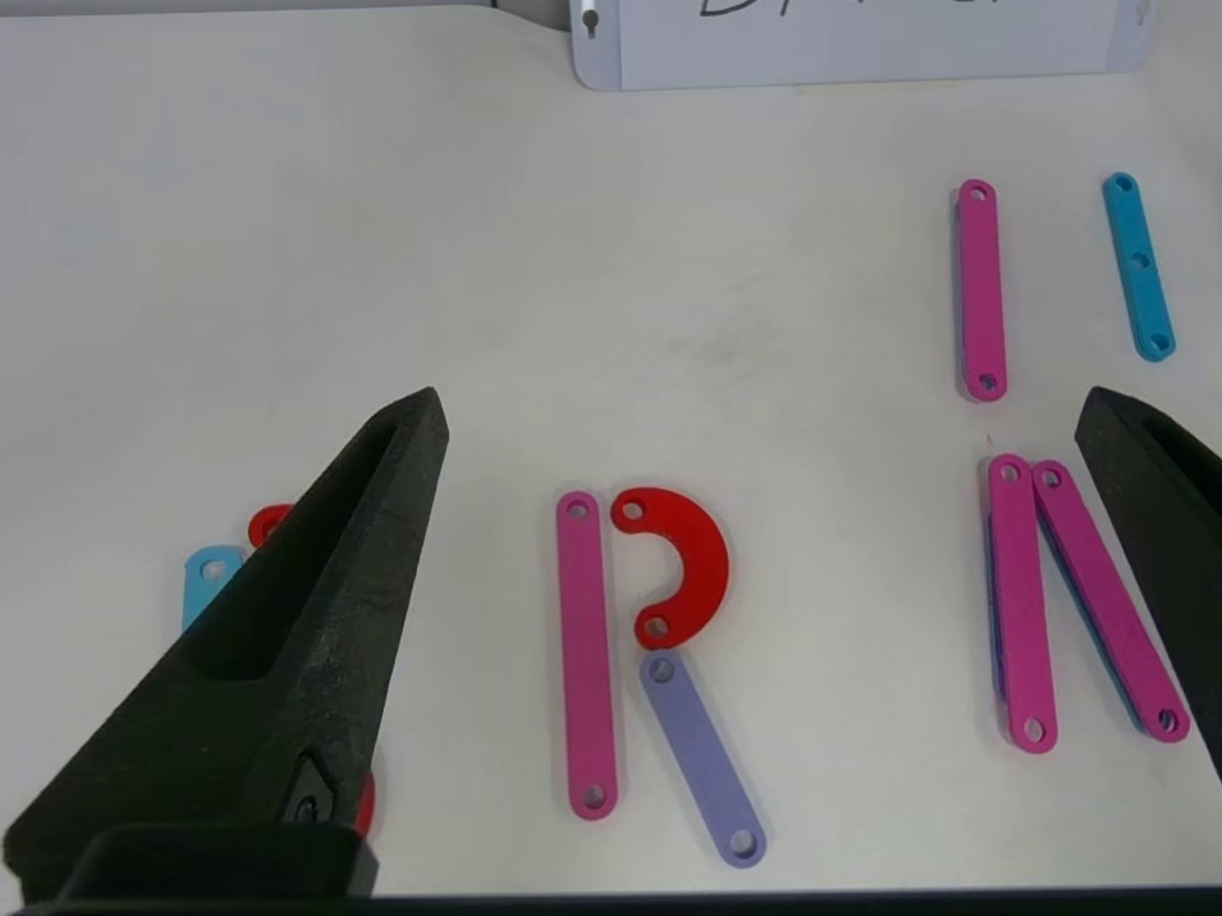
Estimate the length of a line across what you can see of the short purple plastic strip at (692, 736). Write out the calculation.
Physical size ≈ 8.8 cm
Edges: (653, 651), (752, 865)
Size in pixels = √((752 − 653)² + (865 − 651)²) = 236 px
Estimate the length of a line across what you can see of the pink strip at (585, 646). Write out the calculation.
Physical size ≈ 12.9 cm
Edges: (578, 491), (594, 818)
Size in pixels = √((594 − 578)² + (818 − 491)²) = 327 px
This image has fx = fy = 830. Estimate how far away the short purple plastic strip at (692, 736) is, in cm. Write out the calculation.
Distance = focal length × physical size ÷ size in pixels = 830 × 8.8 ÷ 236 = 30.9 cm
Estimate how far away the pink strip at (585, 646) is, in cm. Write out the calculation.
Distance = focal length × physical size ÷ size in pixels = 830 × 12.9 ÷ 327 = 32.7 cm
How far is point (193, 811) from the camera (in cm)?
6.3
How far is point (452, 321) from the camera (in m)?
0.39
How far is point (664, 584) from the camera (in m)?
0.35
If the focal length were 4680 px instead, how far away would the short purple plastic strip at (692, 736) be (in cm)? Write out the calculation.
Distance = focal length × physical size ÷ size in pixels = 4680 × 8.8 ÷ 236 = 174.5 cm
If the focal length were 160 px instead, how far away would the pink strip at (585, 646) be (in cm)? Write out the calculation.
Distance = focal length × physical size ÷ size in pixels = 160 × 12.9 ÷ 327 = 6.3 cm
